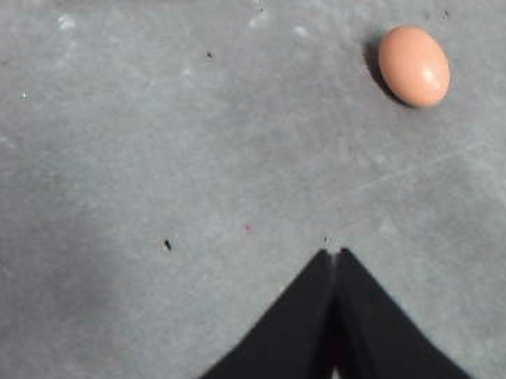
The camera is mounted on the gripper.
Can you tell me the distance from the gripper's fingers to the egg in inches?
12.5 inches
